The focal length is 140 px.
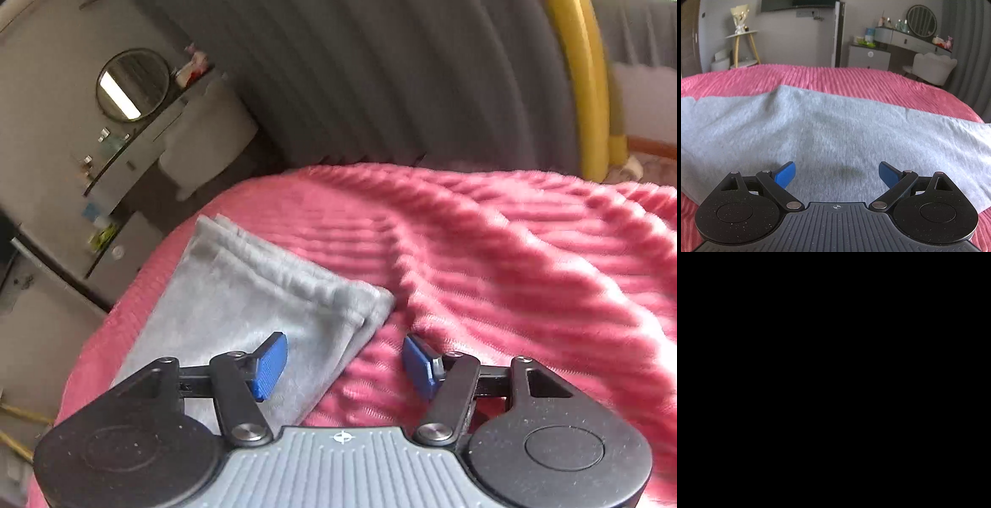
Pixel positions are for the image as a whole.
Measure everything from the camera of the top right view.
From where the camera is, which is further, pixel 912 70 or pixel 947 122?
pixel 912 70

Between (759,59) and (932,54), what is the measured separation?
225.3 cm

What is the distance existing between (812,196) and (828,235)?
0.124 meters

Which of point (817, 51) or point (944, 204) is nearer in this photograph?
point (944, 204)

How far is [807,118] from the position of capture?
0.817ft

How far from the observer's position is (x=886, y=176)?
119mm

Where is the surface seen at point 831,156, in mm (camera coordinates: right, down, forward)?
(-9, 41, 202)

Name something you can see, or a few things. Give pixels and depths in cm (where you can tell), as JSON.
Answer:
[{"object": "small round side table", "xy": [736, 51], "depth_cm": 136.6}, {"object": "pink ribbed bedspread", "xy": [836, 77], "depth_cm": 43.3}, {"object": "white chair", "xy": [933, 67], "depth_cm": 109.5}, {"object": "round mirror", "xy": [921, 21]}]

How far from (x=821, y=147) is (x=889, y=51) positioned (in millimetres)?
1475

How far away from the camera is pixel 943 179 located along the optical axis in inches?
2.90

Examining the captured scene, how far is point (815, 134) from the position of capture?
0.228m

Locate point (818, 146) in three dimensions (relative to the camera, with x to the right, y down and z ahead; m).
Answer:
(-0.028, 0.028, 0.213)

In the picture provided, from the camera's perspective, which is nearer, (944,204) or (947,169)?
(944,204)

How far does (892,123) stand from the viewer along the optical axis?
0.272m

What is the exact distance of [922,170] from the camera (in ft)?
0.626

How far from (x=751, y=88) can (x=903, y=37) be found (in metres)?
1.485

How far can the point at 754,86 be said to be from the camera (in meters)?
0.344

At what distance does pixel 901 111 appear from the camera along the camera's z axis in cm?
30.8
